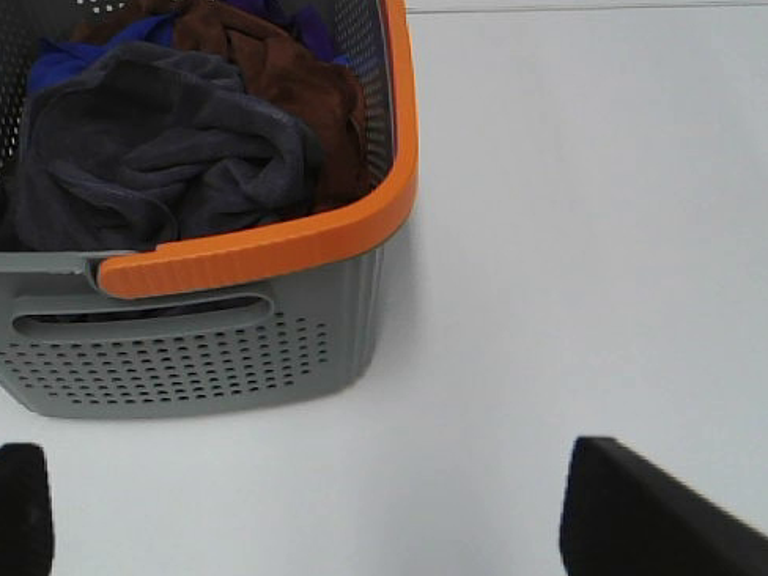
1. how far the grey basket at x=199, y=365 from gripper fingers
Approx. 0.284 m.
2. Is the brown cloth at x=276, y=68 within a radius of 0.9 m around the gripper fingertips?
Yes.
